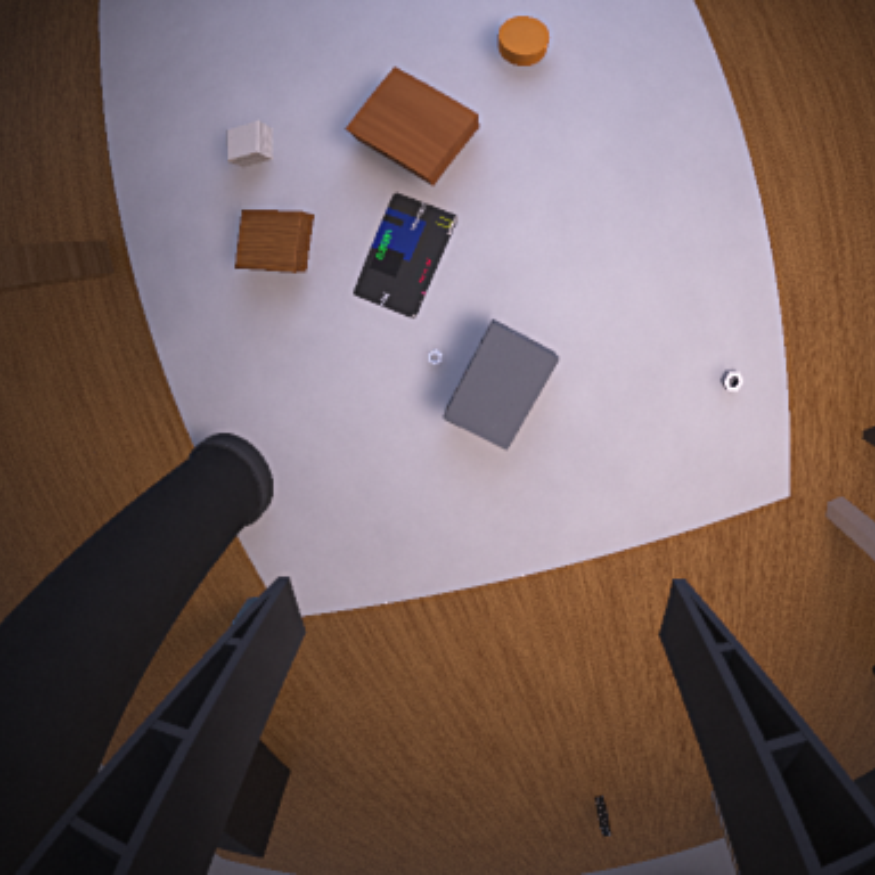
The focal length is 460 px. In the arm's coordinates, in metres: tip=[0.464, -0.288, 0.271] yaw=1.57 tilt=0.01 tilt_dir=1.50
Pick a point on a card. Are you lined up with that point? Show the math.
Card: pixel (404, 254)
Spot straight below the gripper: (487, 378)
Gap right in the picture: about -0.061 m
Gap up in the picture: about 0.092 m
Picture right, in the arm's axes = (cos(yaw), sin(yaw)) = (cos(1.57), sin(1.57)) = (0.001, 1.000)
Picture up, in the arm's axes = (-sin(yaw), cos(yaw)) = (-1.000, 0.001)
Move = gap right * picture right + gap up * picture up = -0.061 * (0.001, 1.000) + 0.092 * (-1.000, 0.001) = (-0.092, -0.061) m
Target = tip + move = (0.464, -0.288) + (-0.092, -0.061) = (0.372, -0.349) m
Length of the move = sqrt((-0.092)^2 + (-0.061)^2) = 0.110 m
Lined up (within 0.02 m)? 0.110 >= 0.02, so no
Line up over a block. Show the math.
Block: pixel (500, 386)
Spot straight below the gripper: (487, 378)
Gap right in the picture: about 0.009 m
Gap up in the picture: about -0.006 m
Picture right, in the arm's axes = (cos(yaw), sin(yaw)) = (cos(1.57), sin(1.57)) = (0.001, 1.000)
Picture up, in the arm's axes = (-sin(yaw), cos(yaw)) = (-1.000, 0.001)
Move = gap right * picture right + gap up * picture up = 0.009 * (0.001, 1.000) + (-0.006) * (-1.000, 0.001) = (0.006, 0.009) m
Target = tip + move = (0.464, -0.288) + (0.006, 0.009) = (0.470, -0.279) m
Length of the move = sqrt(0.006^2 + 0.009^2) = 0.011 m
Lined up before moving (within 0.02 m)? 0.011 < 0.02, so yes
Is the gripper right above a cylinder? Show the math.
Cylinder: pixel (522, 39)
Spot straight below the gripper: (487, 378)
Gap right in the picture: about 0.029 m
Gap up in the picture: about 0.258 m
Picture right, in the arm's axes = (cos(yaw), sin(yaw)) = (cos(1.57), sin(1.57)) = (0.001, 1.000)
Picture up, in the arm's axes = (-sin(yaw), cos(yaw)) = (-1.000, 0.001)
Move = gap right * picture right + gap up * picture up = 0.029 * (0.001, 1.000) + 0.258 * (-1.000, 0.001) = (-0.258, 0.029) m
Target = tip + move = (0.464, -0.288) + (-0.258, 0.029) = (0.206, -0.259) m
Length of the move = sqrt((-0.258)^2 + 0.029^2) = 0.260 m
Lined up (within 0.02 m)? 0.260 >= 0.02, so no
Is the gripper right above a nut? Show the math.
Nut: pixel (737, 381)
Spot straight below the gripper: (487, 378)
Gap right in the picture: about 0.212 m
Gap up in the picture: about -0.007 m
Picture right, in the arm's axes = (cos(yaw), sin(yaw)) = (cos(1.57), sin(1.57)) = (0.001, 1.000)
Picture up, in the arm's axes = (-sin(yaw), cos(yaw)) = (-1.000, 0.001)
Move = gap right * picture right + gap up * picture up = 0.212 * (0.001, 1.000) + (-0.007) * (-1.000, 0.001) = (0.007, 0.212) m
Target = tip + move = (0.464, -0.288) + (0.007, 0.212) = (0.471, -0.076) m
Length of the move = sqrt(0.007^2 + 0.212^2) = 0.212 m
Lined up (within 0.02 m)? 0.212 >= 0.02, so no
